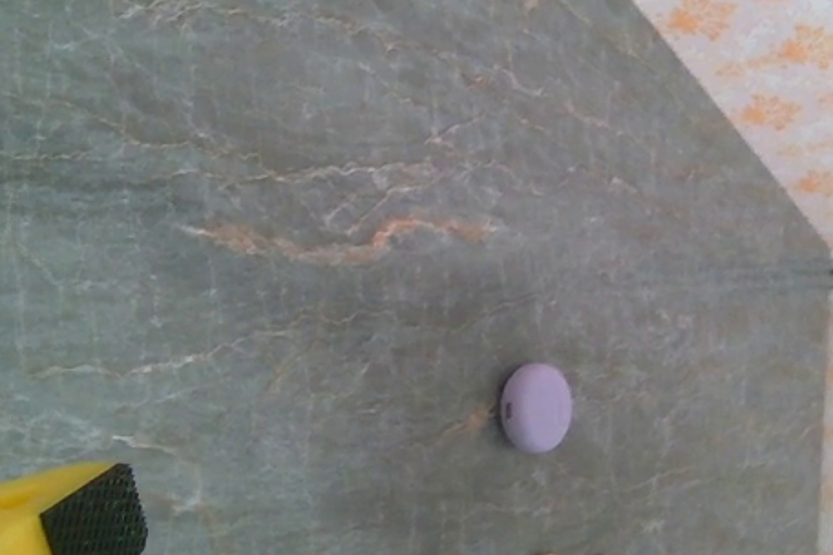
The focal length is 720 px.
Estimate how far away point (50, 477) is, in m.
0.085
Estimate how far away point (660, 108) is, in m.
0.573
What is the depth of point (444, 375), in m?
0.369
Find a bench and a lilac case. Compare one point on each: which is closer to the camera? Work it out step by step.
Bench: pixel (181, 159), depth ≈ 27.6 cm
Lilac case: pixel (536, 408), depth ≈ 39.1 cm
Depths: 27.6 < 39.1
Closer to the camera: bench
